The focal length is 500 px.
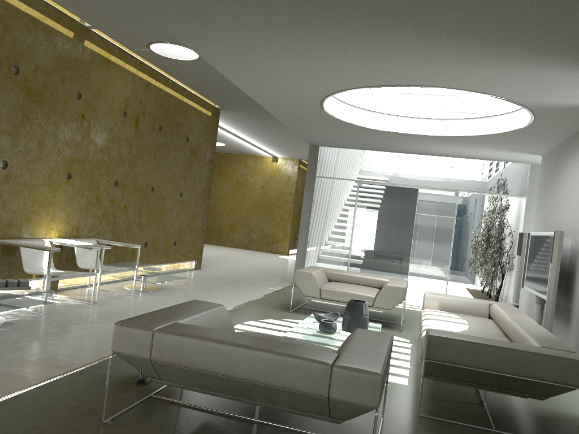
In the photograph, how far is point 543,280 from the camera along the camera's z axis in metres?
5.85

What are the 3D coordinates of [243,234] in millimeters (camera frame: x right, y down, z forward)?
(-1581, 619, 17417)

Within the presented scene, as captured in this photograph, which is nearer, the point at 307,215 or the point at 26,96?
the point at 26,96

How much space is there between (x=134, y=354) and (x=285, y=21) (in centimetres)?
254

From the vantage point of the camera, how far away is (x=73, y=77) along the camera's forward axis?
6081 millimetres

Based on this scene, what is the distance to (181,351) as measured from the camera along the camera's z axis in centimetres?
265

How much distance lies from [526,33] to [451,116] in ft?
12.3

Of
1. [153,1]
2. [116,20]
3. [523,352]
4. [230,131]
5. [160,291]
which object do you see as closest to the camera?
[523,352]

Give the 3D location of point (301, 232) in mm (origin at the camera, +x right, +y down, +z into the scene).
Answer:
(221, 297, 9563)

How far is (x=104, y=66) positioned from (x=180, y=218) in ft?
10.8

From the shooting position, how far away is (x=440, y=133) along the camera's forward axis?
23.5ft

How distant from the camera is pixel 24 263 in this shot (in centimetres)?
531

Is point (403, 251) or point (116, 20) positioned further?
point (403, 251)

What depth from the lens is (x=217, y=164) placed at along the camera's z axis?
17.8 m

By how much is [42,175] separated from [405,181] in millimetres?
5961

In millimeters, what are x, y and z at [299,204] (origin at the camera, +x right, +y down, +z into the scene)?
(373, -434, 17897)

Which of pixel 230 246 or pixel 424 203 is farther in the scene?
pixel 230 246

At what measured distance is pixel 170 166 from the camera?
861 cm

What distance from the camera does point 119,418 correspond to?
2870mm

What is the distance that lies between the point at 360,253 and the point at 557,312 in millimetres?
3817

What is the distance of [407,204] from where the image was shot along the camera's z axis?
29.7 feet

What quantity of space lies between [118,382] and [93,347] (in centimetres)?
85

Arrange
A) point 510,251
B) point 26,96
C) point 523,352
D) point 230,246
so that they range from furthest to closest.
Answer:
1. point 230,246
2. point 510,251
3. point 26,96
4. point 523,352
